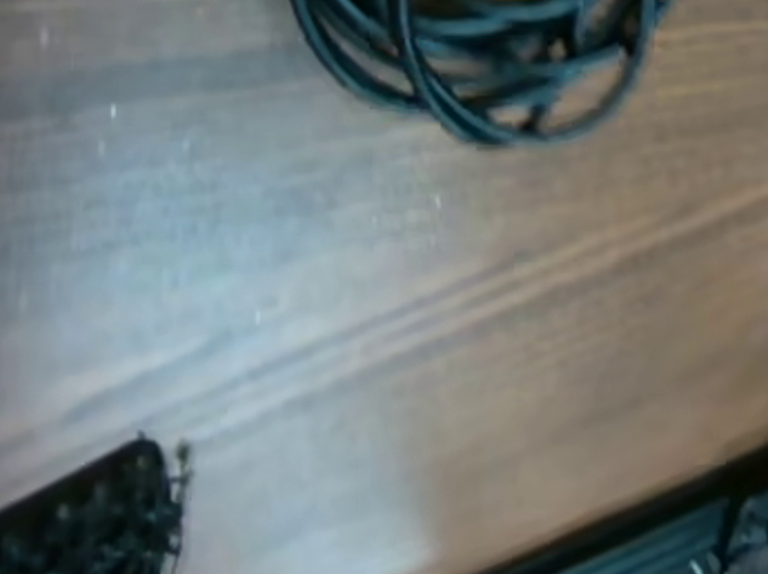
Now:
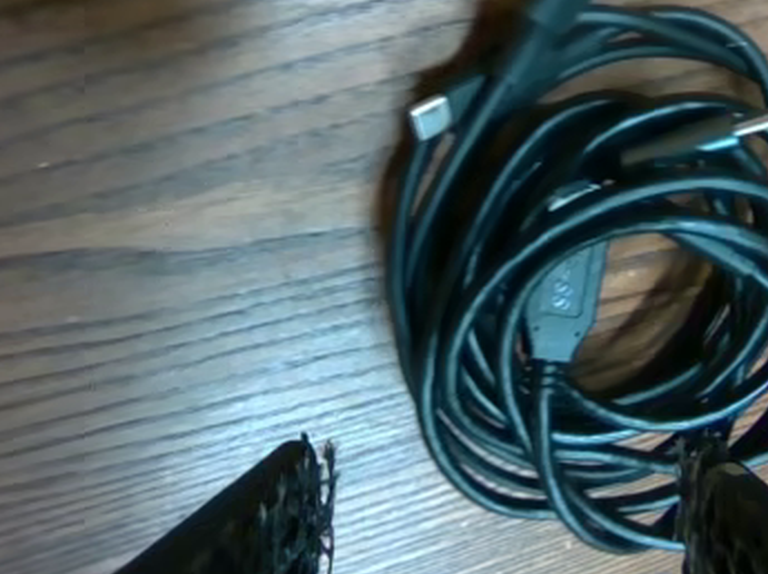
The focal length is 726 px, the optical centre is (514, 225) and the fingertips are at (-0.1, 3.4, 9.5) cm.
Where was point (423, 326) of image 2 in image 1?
out of view
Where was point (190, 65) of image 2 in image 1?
out of view
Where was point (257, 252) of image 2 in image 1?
out of view
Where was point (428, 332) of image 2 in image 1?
out of view
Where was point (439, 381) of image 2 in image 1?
out of view
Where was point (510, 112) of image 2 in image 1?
out of view
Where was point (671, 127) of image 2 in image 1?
out of view
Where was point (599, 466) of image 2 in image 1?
[465, 60]
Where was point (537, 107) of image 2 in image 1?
out of view
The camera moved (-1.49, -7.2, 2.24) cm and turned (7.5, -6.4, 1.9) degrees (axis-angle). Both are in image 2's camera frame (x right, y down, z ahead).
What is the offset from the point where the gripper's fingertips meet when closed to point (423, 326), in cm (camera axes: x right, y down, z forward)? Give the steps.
Match in image 1: out of view, so can't triangulate
Depth by eye ≈ 14.7 cm
Right of the camera = (x − centre x) × depth / focal length = (423 − 514) × 14.7 / 726 = -1.8 cm
Down from the camera = (y − centre y) × depth / focal length = (326 − 225) × 14.7 / 726 = 2.0 cm
From the fingertips = (right, down, depth) − fingertips = (-1.8, 2.0, 14.7) − (-0.1, 3.4, 9.5) = (-1.7, -1.4, 5.2) cm
Would closing now pinch that exact spot? no
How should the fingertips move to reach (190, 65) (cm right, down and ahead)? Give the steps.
Match in image 1: out of view, so can't triangulate
Depth by eye ≈ 12.6 cm
Right of the camera = (x − centre x) × depth / focal length = (190 − 514) × 12.6 / 726 = -5.6 cm
Down from the camera = (y − centre y) × depth / focal length = (65 − 225) × 12.6 / 726 = -2.8 cm
From the fingertips = (right, down, depth) − fingertips = (-5.6, -2.8, 12.6) − (-0.1, 3.4, 9.5) = (-5.5, -6.2, 3.1) cm
Would closing now pinch that exact spot? no
